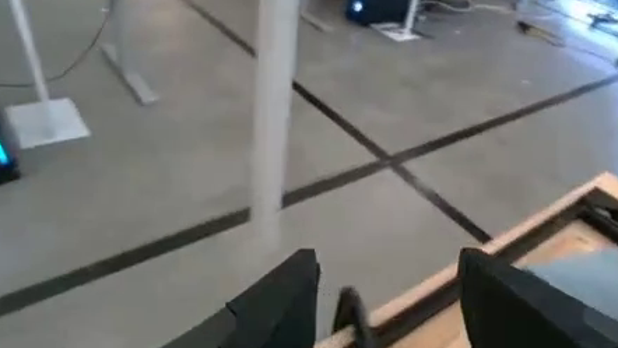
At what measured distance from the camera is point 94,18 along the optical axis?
11.204 feet

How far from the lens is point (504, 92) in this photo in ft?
10.790

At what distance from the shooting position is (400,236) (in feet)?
6.233

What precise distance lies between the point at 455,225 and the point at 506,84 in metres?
1.903

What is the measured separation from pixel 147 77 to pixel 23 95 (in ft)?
2.070

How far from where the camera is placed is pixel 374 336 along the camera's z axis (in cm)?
46.3

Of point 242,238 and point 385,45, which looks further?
point 385,45

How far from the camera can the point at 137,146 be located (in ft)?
7.282

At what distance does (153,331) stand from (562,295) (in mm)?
1505

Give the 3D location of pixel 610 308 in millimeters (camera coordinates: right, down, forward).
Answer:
(324, 144, 449)

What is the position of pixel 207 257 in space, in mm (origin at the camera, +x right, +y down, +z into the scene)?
(-364, 308, 1681)

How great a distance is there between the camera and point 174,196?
1.948m

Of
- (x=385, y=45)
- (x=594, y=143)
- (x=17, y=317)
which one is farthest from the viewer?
(x=385, y=45)

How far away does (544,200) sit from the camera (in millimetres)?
2244

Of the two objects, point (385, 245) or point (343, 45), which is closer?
point (385, 245)

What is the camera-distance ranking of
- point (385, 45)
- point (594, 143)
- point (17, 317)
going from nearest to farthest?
point (17, 317), point (594, 143), point (385, 45)

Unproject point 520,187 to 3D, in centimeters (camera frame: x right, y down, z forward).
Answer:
(112.6, 7.3, 230.6)

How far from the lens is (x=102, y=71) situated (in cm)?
279.2

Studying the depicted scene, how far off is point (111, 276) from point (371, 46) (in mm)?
2826

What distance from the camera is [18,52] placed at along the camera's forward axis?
9.410 feet

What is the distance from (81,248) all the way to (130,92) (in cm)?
120.9

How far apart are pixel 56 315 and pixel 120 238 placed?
1.182 feet
